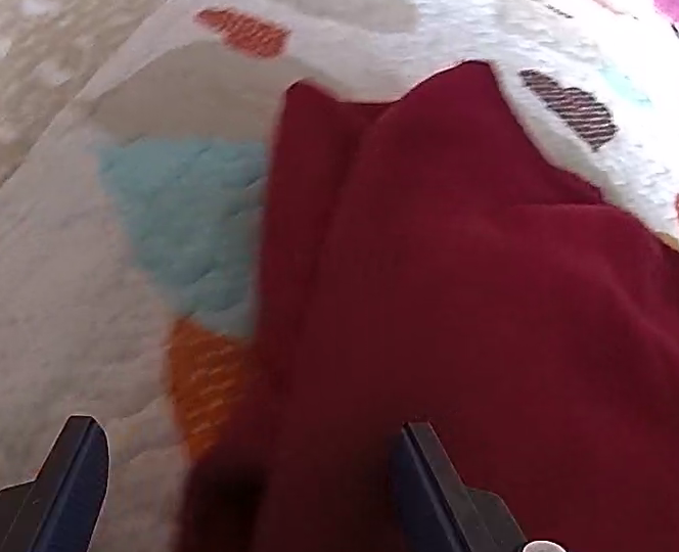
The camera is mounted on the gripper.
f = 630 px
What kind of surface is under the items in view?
A pale quilted cover with colorful shapes.
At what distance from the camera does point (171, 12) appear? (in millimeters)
264
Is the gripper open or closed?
It is open.
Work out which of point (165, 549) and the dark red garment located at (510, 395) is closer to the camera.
point (165, 549)
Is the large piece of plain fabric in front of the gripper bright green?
No, the large piece of plain fabric is dark red.
